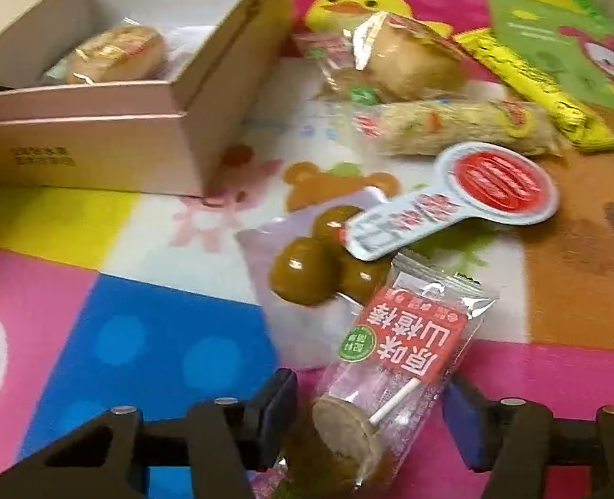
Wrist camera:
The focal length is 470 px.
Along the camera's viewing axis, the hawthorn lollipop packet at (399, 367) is 14.6 cm out.
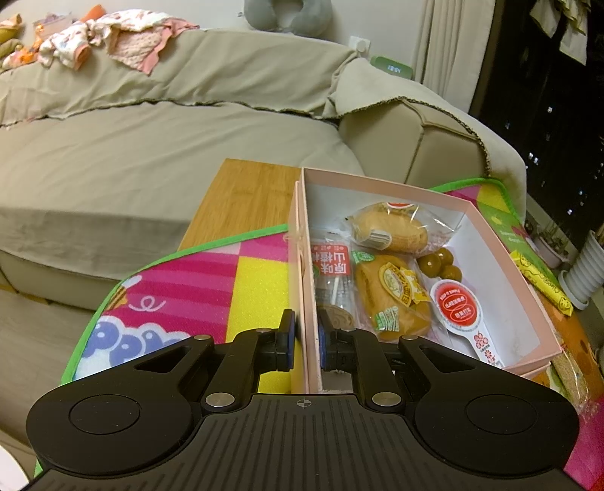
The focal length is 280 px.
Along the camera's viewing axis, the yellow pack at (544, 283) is 27.6 cm out.
